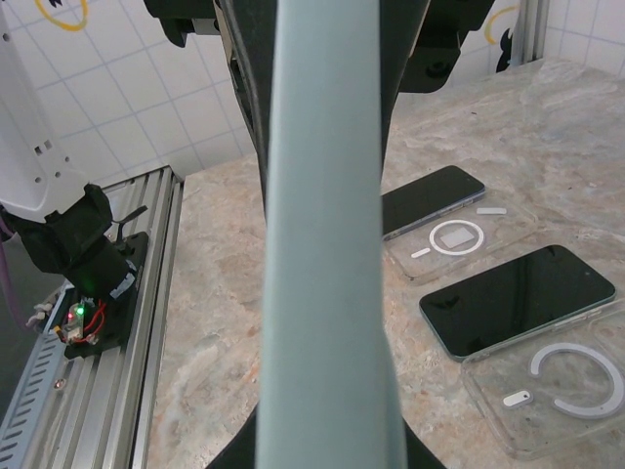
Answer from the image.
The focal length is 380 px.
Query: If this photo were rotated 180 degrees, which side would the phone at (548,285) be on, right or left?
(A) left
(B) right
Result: A
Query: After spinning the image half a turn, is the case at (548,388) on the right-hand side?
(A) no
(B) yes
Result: A
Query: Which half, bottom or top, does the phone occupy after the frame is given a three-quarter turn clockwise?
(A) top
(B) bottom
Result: A
